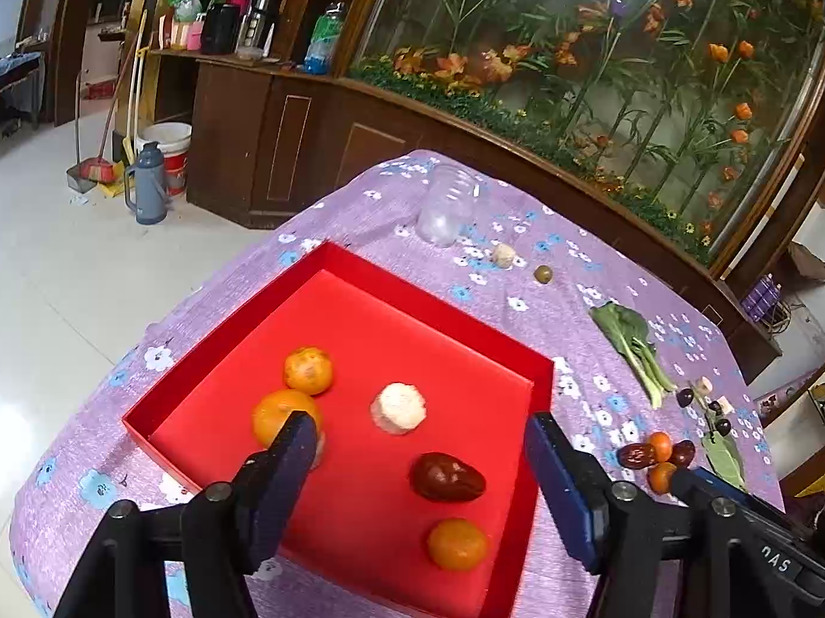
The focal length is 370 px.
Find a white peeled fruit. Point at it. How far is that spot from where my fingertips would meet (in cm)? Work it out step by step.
Where the fingertips would meet: at (421, 415), depth ~ 13.1 cm
White peeled fruit: at (398, 407), depth ~ 23.4 cm
Forward = object depth - fingertip depth = 23.4 - 13.1 = 10.3 cm
Right of the fingertips ~ -1.5 cm
Down from the fingertips ~ 2.3 cm
Total distance = sqrt(forward**2 + right**2 + down**2) = sqrt(10.3**2 + (-1.5)**2 + 2.3**2) = 10.7 cm
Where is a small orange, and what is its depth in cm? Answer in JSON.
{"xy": [458, 543], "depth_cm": 17.6}
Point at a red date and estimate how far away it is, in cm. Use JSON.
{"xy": [447, 477], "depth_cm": 20.3}
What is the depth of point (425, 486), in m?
0.205
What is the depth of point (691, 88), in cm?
91.3
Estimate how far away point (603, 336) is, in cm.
44.0
